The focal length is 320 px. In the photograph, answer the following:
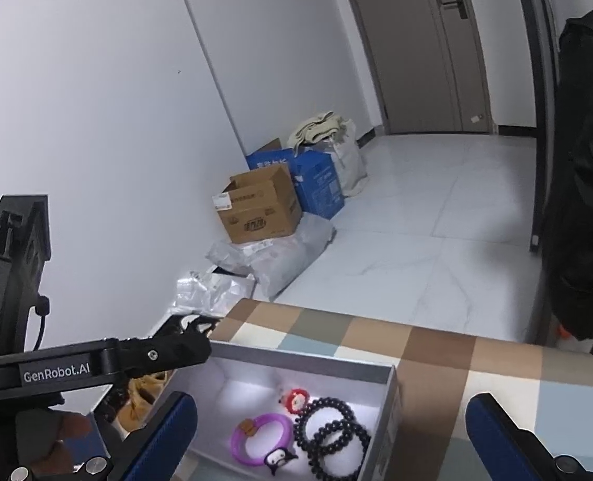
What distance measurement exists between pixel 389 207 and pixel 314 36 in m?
1.246

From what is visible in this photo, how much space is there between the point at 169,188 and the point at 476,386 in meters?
1.119

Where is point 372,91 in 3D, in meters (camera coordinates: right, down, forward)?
(0.543, -1.178, 2.266)

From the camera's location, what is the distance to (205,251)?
48.68 inches

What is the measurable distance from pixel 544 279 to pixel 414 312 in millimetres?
425

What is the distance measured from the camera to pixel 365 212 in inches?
55.75

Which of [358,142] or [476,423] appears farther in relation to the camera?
[358,142]

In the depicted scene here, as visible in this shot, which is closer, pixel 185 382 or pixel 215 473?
pixel 215 473

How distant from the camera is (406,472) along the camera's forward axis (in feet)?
0.560

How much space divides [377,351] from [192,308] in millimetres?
941

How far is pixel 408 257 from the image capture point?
3.475ft

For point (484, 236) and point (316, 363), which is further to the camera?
point (484, 236)

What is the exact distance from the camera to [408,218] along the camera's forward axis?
127.3 cm

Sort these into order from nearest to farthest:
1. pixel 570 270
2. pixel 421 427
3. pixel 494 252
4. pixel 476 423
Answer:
pixel 476 423 → pixel 421 427 → pixel 570 270 → pixel 494 252

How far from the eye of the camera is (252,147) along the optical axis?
1423 mm

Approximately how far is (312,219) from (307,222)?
0.039 m

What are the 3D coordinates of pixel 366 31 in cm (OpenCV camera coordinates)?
(45.2, -160.3, 201.5)

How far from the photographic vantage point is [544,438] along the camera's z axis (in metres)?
0.143

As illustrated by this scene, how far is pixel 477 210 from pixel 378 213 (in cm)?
42.5

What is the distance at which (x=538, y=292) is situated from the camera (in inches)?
28.21

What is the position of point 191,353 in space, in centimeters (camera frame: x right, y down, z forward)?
(-6.0, 6.0, 16.4)

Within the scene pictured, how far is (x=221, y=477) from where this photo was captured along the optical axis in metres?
0.210

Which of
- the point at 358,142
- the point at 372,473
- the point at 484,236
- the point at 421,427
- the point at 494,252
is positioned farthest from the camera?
the point at 358,142
